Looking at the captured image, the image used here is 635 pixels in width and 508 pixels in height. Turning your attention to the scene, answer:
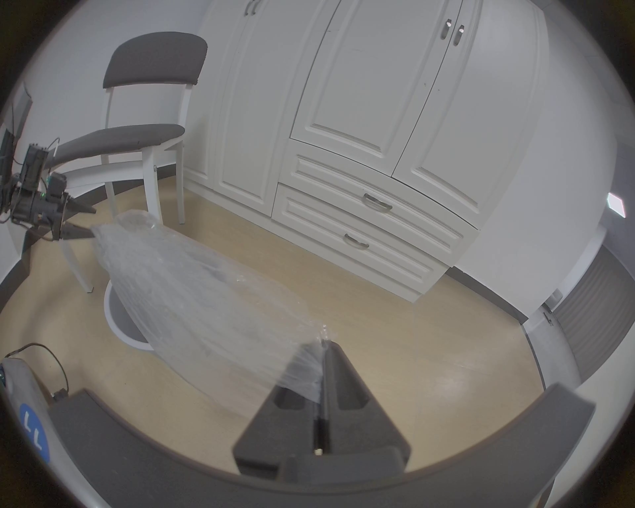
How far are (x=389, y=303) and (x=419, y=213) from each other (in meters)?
0.399

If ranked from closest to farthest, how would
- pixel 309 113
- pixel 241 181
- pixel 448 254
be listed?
pixel 309 113
pixel 448 254
pixel 241 181

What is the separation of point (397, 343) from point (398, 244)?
37.4cm

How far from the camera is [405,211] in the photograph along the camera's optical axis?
553 mm

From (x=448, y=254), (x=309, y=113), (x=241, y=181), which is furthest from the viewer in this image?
(x=241, y=181)

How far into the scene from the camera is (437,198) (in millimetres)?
499

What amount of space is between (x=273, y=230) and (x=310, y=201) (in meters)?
0.260

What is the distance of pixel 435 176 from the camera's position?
47.0 cm

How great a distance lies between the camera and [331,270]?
765 mm

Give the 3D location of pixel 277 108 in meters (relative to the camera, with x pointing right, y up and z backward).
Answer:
(-0.153, 0.551, -0.517)

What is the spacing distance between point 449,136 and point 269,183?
0.695m

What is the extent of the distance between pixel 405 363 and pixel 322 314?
344mm

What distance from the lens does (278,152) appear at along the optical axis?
60.9 centimetres

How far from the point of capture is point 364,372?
442mm

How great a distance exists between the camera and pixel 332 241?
732 millimetres

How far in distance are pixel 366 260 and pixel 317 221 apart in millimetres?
265

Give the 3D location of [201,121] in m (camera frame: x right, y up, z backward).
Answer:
(-0.587, 0.670, -0.625)

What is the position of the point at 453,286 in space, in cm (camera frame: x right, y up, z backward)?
(99.6, -23.3, -104.8)

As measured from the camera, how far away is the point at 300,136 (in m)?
0.551

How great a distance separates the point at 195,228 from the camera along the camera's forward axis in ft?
2.223

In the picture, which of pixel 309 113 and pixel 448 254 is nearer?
pixel 309 113

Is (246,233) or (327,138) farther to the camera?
(246,233)

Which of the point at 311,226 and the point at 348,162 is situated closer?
the point at 348,162
